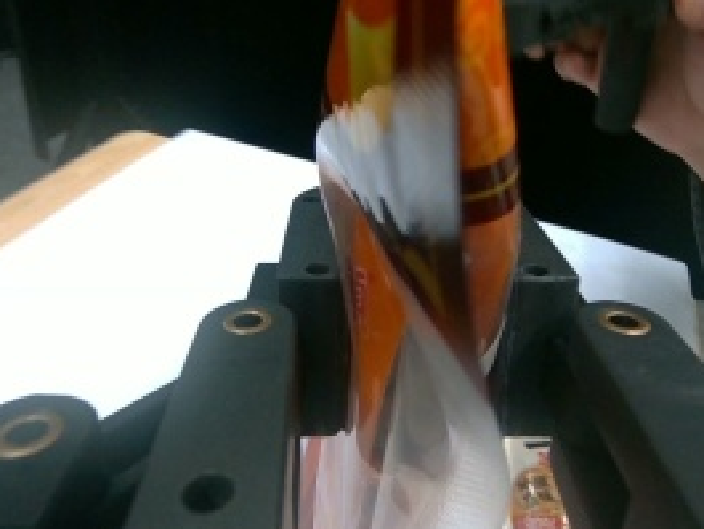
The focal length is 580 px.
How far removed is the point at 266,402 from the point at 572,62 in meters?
0.298

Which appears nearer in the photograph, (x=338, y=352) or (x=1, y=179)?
(x=338, y=352)

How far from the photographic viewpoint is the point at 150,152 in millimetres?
599

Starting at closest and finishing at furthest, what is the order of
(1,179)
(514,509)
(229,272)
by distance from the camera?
(514,509), (229,272), (1,179)

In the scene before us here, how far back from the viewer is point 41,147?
1.462 meters

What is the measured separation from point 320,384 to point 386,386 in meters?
0.012

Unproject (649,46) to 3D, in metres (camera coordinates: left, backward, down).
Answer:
(-0.146, -0.275, -0.107)

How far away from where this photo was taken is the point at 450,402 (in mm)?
75

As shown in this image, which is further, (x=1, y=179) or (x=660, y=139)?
(x=1, y=179)

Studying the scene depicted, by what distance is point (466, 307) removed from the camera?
0.070 meters

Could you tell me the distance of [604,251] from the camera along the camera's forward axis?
51.1 cm

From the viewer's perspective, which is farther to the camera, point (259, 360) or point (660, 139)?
point (660, 139)

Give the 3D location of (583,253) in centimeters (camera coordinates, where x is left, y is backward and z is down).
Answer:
(-20.5, -50.5, -1.0)

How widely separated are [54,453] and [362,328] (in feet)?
0.135

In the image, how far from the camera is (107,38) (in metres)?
1.247

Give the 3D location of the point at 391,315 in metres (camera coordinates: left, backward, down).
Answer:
(-0.005, -0.078, 0.007)

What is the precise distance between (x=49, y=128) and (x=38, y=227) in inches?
43.69

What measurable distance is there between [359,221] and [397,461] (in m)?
0.035

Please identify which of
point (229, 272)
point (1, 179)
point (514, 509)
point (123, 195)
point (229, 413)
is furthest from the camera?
point (1, 179)

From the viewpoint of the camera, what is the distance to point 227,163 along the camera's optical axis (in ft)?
1.885

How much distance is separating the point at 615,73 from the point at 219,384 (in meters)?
0.281

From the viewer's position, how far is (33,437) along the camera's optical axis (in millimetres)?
60

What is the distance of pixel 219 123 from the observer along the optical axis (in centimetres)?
111.5
